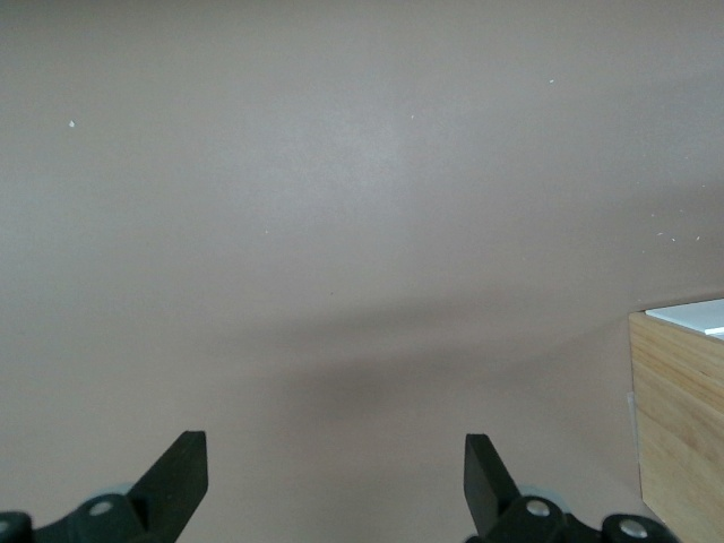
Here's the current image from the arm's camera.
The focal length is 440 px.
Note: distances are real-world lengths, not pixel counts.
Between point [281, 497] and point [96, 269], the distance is 371 mm.
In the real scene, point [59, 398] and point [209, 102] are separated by 419 mm, point to point.
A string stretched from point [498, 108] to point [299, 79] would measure 232 mm.
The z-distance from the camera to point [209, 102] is 507 mm.
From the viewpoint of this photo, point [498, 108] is 506 mm away.
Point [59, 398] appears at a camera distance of 556 mm.
